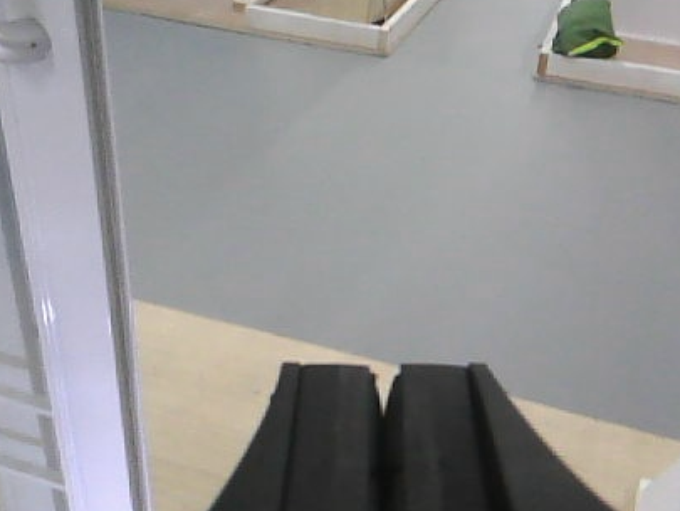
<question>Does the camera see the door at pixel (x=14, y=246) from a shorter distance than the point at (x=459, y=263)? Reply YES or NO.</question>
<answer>YES</answer>
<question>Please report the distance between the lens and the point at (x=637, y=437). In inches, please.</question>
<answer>52.5 inches</answer>
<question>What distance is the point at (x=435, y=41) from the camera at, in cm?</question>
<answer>297.5 centimeters</answer>
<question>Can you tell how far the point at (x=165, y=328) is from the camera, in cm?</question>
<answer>152.4 centimeters</answer>
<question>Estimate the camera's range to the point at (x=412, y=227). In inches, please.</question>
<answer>73.7 inches</answer>
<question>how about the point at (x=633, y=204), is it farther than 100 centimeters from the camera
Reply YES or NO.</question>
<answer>YES</answer>
